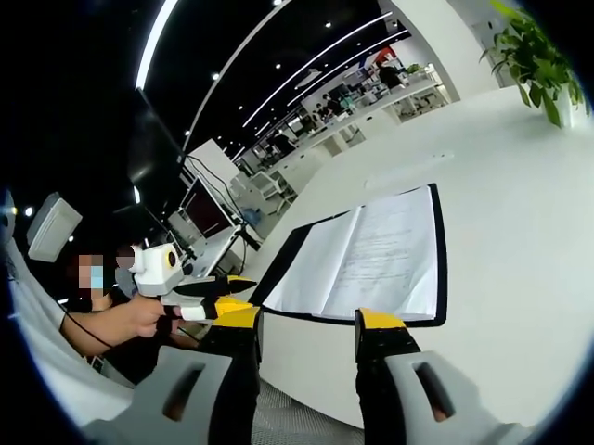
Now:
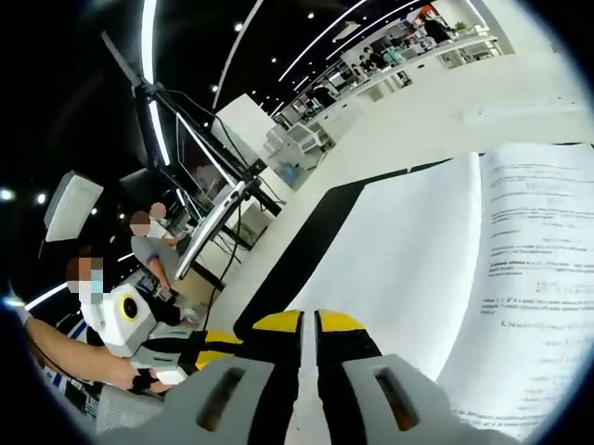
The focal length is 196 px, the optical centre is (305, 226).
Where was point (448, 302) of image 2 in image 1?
[338, 258]
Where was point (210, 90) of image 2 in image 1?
[183, 134]
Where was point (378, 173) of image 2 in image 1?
[320, 218]
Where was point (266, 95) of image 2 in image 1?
[230, 141]
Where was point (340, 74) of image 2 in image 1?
[299, 120]
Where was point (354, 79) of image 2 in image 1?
[312, 126]
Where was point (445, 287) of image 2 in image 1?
[337, 255]
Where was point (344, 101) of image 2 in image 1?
[302, 152]
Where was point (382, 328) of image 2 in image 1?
[318, 272]
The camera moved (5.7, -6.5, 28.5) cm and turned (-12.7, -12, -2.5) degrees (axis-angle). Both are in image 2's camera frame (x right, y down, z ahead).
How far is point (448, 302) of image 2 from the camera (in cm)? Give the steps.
In image 1: (338, 258)
Lens distortion: too large to triangulate
Depth ~ 9.4 cm
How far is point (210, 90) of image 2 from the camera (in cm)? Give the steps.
In image 1: (183, 134)
Lens distortion: too large to triangulate
Depth ~ 288.2 cm
